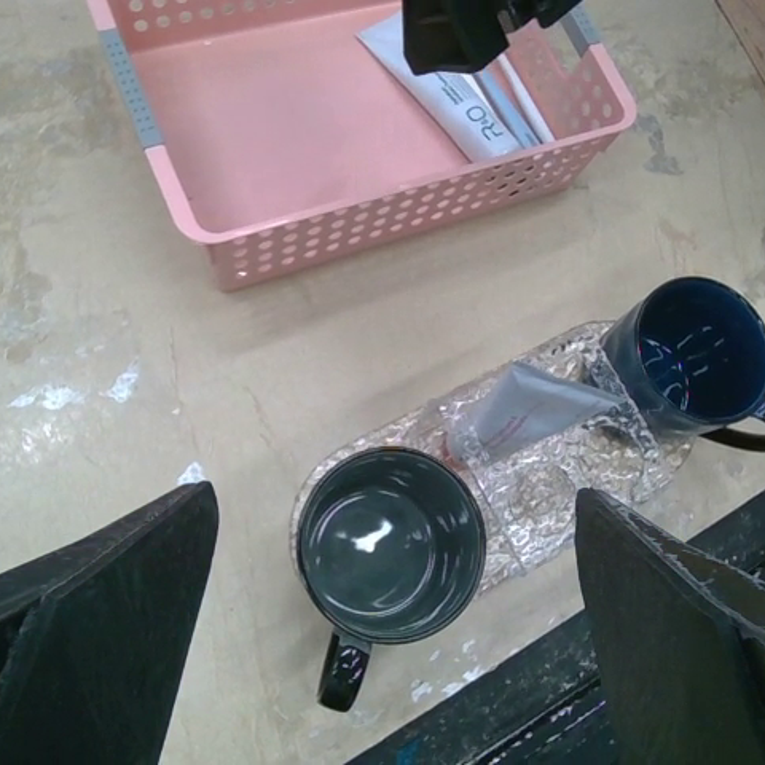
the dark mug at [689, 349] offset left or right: Right by 180 mm
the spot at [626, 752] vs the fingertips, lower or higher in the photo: Lower
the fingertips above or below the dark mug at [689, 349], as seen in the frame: Below
